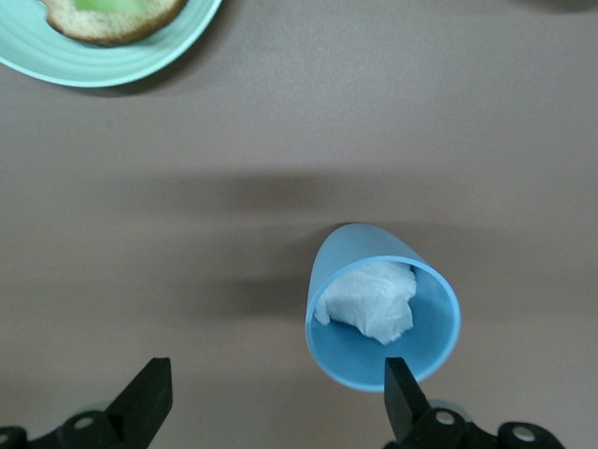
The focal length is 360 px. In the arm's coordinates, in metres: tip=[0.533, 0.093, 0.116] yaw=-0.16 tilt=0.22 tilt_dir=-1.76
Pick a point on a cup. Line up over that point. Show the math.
Cup: pixel (351, 357)
Where the gripper would land: (289, 260)
Gap right in the picture ≈ 0.039 m
Gap up in the picture ≈ -0.030 m
Picture right, in the arm's axes = (cos(yaw), sin(yaw)) = (cos(-0.16), sin(-0.16)) = (0.987, -0.159)
Picture up, in the arm's axes = (-sin(yaw), cos(yaw)) = (0.159, 0.987)
Move = gap right × picture right + gap up × picture up = 0.039 × (0.987, -0.159) + (-0.030) × (0.159, 0.987) = (0.034, -0.036) m
Target = tip + move = (0.533, 0.093) + (0.034, -0.036) = (0.567, 0.057) m
Distance to move = √(0.034² + (-0.036)²) = 0.050 m
Lined up before the move (within 0.02 m)? 0.050 ≥ 0.02, so no
